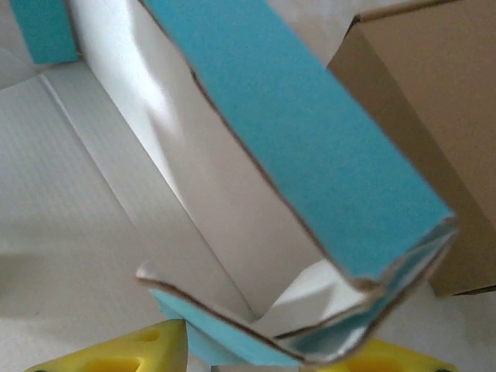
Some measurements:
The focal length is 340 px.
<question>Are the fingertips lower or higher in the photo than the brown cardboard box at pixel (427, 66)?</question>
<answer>Lower</answer>
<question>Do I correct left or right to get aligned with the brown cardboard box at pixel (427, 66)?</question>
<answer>Right</answer>
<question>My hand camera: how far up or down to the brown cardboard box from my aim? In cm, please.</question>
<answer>Up: 6.4 cm</answer>
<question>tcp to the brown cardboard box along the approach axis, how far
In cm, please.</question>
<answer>11.6 cm</answer>
